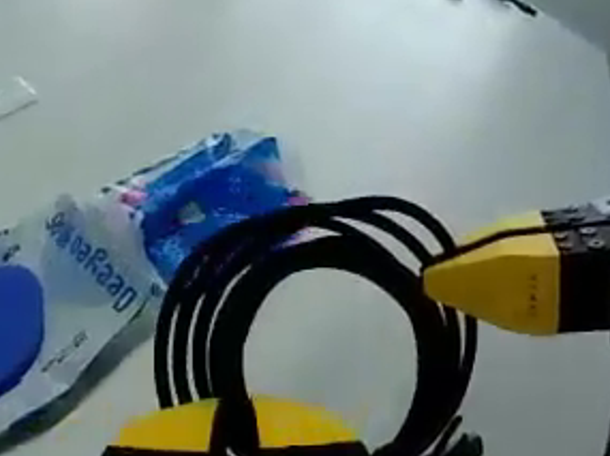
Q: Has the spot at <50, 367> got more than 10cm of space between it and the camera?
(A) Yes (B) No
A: A
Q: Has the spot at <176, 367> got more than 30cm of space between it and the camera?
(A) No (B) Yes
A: A
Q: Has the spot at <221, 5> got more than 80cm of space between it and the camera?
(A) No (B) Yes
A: A
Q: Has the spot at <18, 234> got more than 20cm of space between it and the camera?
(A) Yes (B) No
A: A
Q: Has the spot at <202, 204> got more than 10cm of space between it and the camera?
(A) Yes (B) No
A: A
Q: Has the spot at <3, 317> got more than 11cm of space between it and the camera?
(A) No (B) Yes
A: B
